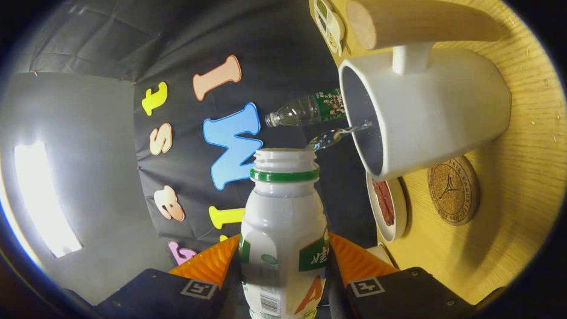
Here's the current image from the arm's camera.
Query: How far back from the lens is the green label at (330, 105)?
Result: About 333 millimeters.
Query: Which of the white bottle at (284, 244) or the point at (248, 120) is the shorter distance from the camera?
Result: The white bottle at (284, 244).
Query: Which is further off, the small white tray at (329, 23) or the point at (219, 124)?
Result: The point at (219, 124).
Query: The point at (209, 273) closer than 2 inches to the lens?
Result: No.
